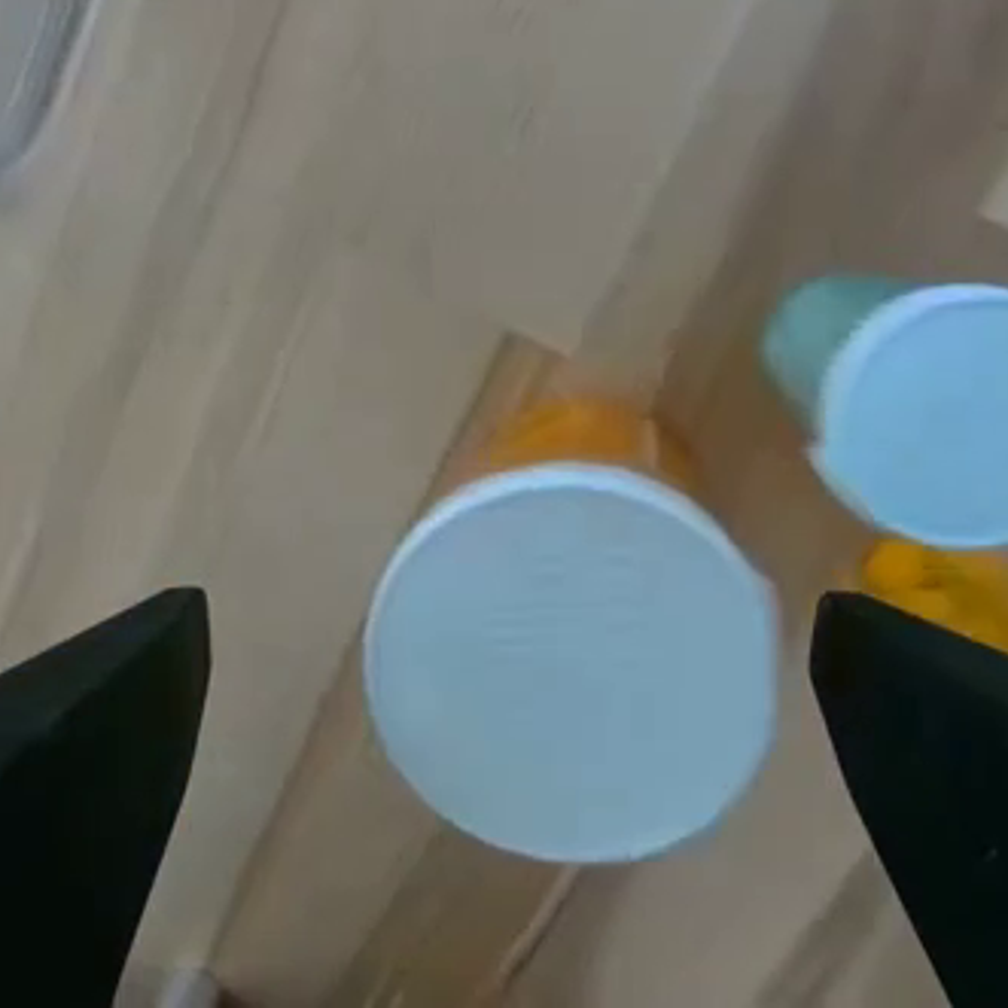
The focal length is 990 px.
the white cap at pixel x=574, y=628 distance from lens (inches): 5.4
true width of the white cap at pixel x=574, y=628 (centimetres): 5.7
